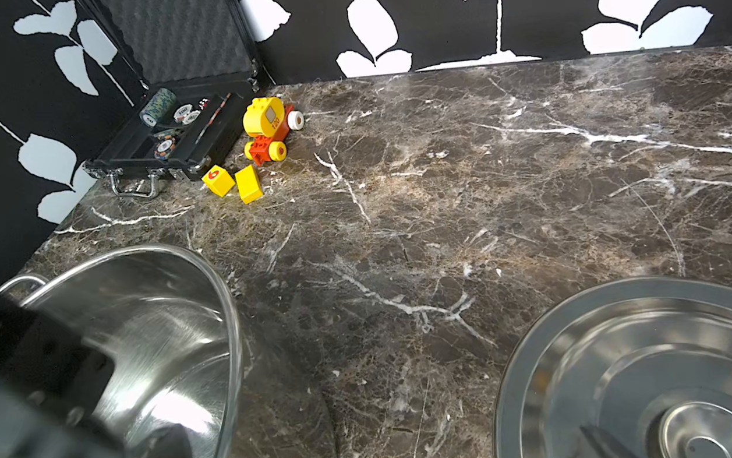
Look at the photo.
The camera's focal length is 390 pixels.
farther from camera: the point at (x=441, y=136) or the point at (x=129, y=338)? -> the point at (x=441, y=136)
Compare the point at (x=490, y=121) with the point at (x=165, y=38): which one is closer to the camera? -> It looks like the point at (x=490, y=121) is nearer.
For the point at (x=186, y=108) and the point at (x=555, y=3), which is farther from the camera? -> The point at (x=186, y=108) is farther.
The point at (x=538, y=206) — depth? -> I'd say 40.0 cm.
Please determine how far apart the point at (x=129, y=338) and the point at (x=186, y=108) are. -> It's about 49.6 cm.
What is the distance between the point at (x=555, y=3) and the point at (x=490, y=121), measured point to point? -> About 16.5 cm.
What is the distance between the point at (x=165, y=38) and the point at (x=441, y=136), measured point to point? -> That's roughly 53.1 cm.
